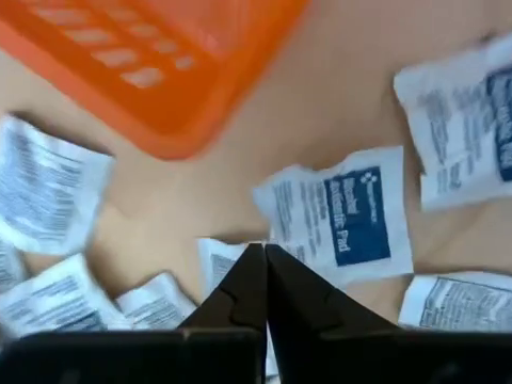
**For alignment with the gripper, which side of the frame should the white printed sachet near (481,97) be shifted toward?**
left

**Is the small white packet near (48,175) at a distance of more than 63 mm from the gripper's fingertips, in a straight line? Write 1 for yes and 0 for no.**
1

**To place the orange bin near (169,63) at the small white packet near (48,175), would a person move it down or up in the picture?**
down

**Along the horizontal axis of the image, is the white printed sachet near (481,97) left or right of the orange bin near (169,63)?**
right

**Vertically in the frame, which direction is the small white packet near (48,175) from the white printed sachet near (481,97): down or up?**
down

